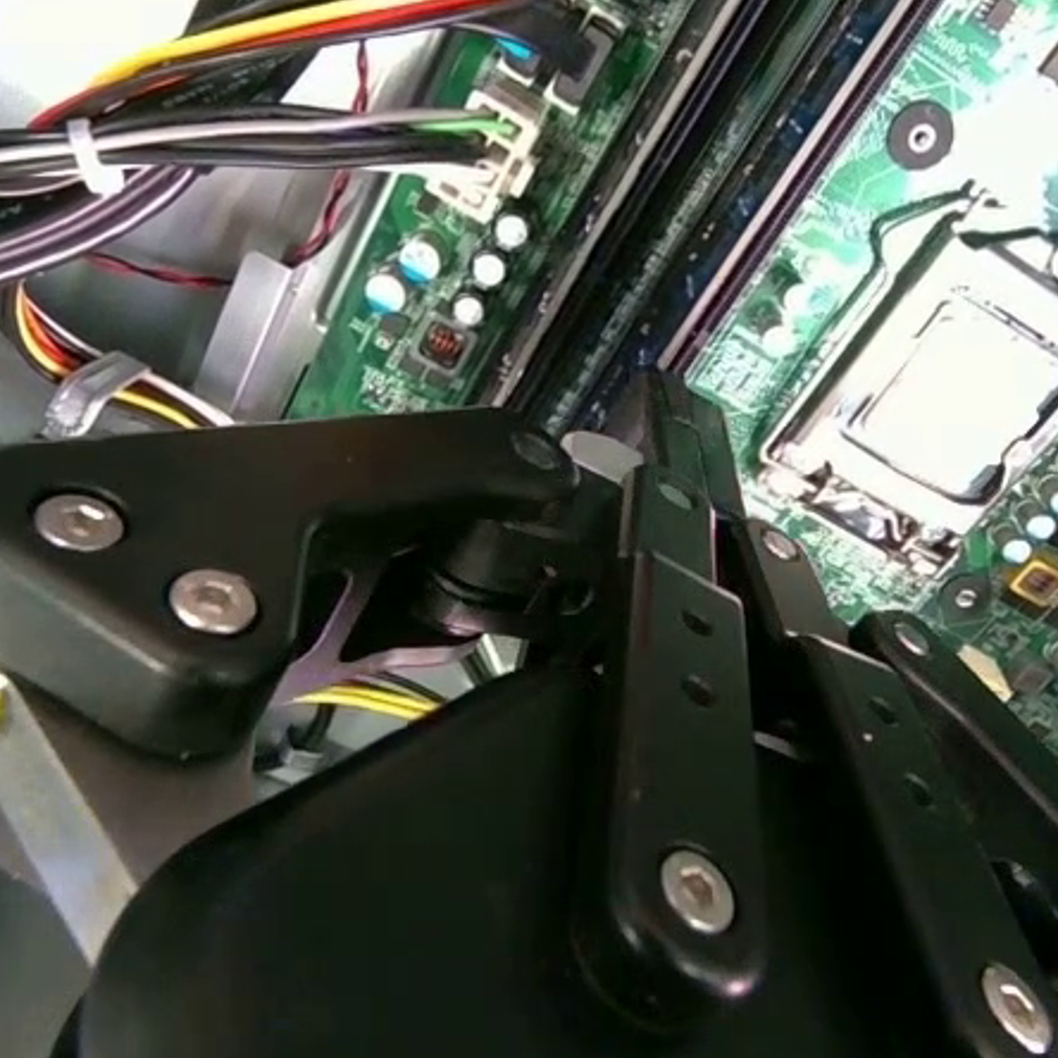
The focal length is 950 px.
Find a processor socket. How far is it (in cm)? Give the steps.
Position in the image: (982, 346)
Opposite edges: (867, 539), (1038, 233)
Span in pixels = √((1038 − 867)² + (539 − 233)²) = 351 px
Physical span ≈ 7.2 cm
Distance = focal length × physical span ÷ span in pixels = 950 × 7.2 ÷ 351 = 19.5 cm
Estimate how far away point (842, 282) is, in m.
0.19
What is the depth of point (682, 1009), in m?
0.06
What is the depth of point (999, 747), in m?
0.10
